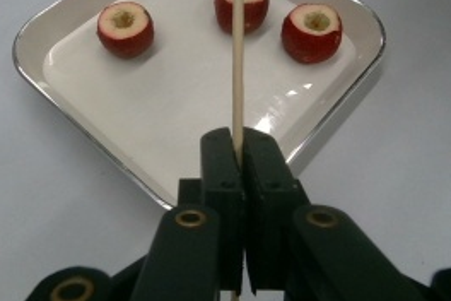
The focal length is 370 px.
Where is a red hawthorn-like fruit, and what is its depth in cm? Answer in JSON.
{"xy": [313, 23], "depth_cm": 19.0}
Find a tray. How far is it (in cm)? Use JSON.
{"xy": [144, 101], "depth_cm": 18.9}
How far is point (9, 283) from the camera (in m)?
0.151
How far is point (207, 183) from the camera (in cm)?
8.0
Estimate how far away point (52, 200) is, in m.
0.168
